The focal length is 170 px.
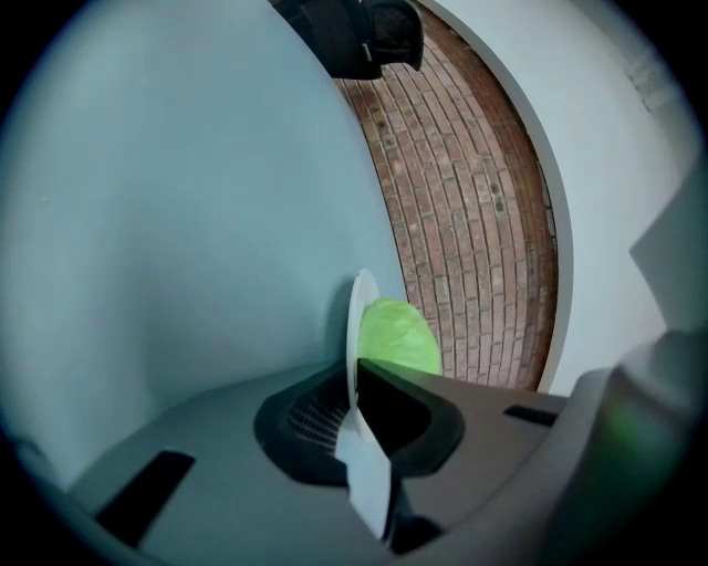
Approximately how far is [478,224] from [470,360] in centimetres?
59.9

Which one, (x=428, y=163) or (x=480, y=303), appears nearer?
(x=428, y=163)

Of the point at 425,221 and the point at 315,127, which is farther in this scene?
the point at 425,221

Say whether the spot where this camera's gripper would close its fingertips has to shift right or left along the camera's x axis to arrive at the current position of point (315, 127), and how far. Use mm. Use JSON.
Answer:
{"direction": "left", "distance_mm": 54}

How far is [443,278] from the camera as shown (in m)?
0.607

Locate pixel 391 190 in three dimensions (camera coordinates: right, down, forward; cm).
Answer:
(14.6, -34.8, 59.1)

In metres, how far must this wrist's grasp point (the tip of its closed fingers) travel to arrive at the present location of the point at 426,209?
0.620

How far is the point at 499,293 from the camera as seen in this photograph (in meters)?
0.543

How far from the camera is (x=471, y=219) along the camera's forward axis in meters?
0.523

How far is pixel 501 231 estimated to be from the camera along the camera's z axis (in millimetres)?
493

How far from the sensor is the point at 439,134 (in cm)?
47.5

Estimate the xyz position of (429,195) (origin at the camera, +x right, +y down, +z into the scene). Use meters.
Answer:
(0.286, -0.320, 0.552)

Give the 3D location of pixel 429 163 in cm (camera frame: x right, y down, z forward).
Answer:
(28.8, -44.4, 52.0)

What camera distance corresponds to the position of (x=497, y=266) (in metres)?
0.527

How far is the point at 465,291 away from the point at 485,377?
485 mm

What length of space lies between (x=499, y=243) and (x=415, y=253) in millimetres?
336

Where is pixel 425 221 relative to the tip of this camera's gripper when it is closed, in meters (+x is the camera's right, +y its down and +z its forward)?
(0.263, -0.276, 0.471)

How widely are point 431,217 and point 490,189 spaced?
0.848ft

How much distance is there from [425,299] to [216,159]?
70.6 centimetres

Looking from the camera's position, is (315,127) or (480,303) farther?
(480,303)

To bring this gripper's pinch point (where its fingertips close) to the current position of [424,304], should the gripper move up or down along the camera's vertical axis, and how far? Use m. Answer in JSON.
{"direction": "down", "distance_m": 0.046}

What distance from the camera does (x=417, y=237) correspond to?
0.604m

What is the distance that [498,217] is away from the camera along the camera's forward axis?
48.6 cm

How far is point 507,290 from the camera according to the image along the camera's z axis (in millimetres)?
529

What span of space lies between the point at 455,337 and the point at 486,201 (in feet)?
1.859
